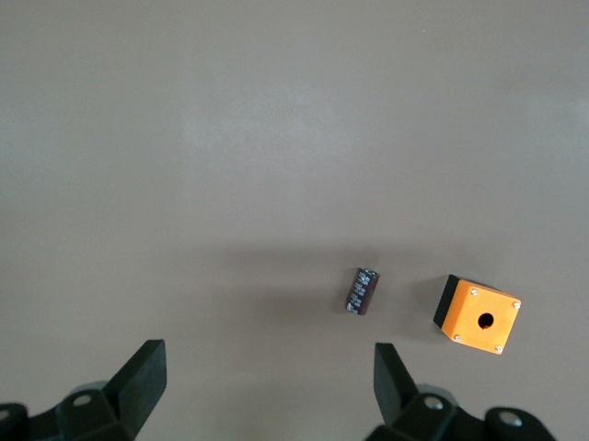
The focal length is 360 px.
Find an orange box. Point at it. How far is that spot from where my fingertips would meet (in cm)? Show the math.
Where the fingertips would meet: at (273, 351), depth ~ 16.4 cm
Orange box: at (475, 314), depth ~ 45.7 cm
Forward = object depth - fingertip depth = 45.7 - 16.4 = 29.3 cm
Right of the fingertips ~ 24.2 cm
Down from the fingertips ~ 6.0 cm
Straight-line distance = sqrt(forward**2 + right**2 + down**2) = sqrt(29.3**2 + 24.2**2 + 6.0**2) = 38.5 cm
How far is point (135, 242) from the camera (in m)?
0.507
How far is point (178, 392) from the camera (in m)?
0.534
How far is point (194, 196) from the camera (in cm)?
50.0
